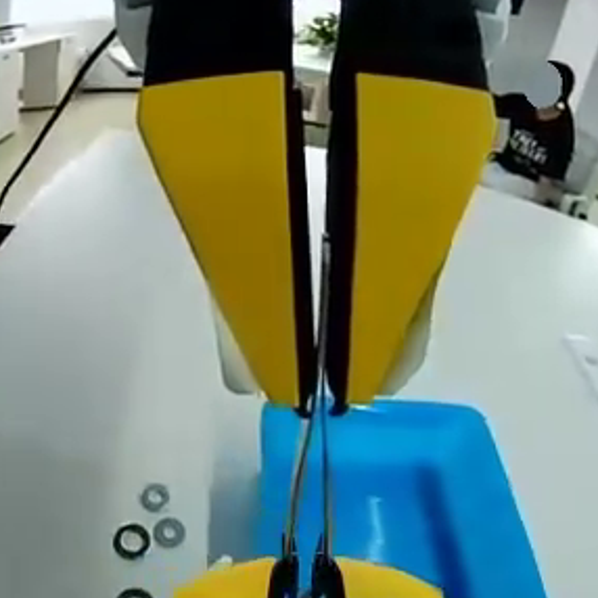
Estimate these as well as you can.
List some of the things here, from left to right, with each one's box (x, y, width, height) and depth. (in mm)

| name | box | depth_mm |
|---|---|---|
| white cabinet | [21, 38, 56, 71] | 2582 |
| gray metal washer | [140, 483, 29, 29] | 214 |
| gray metal washer | [153, 516, 33, 32] | 202 |
| green potted plant | [299, 13, 40, 41] | 2330 |

